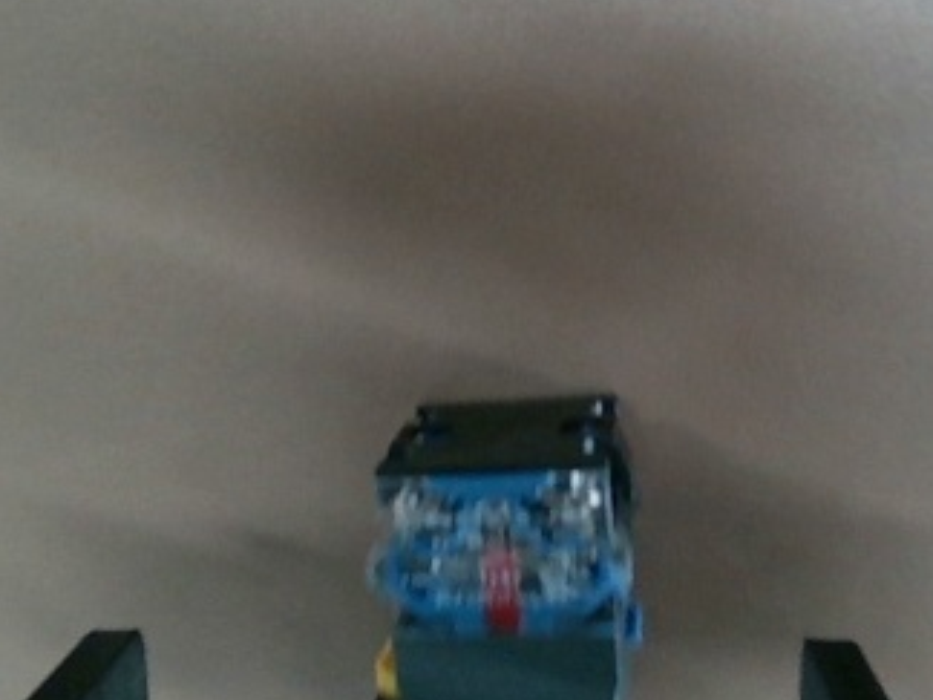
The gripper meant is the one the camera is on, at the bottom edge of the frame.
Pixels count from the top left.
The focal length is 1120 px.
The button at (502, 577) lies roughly 21 millimetres from the fingertips.
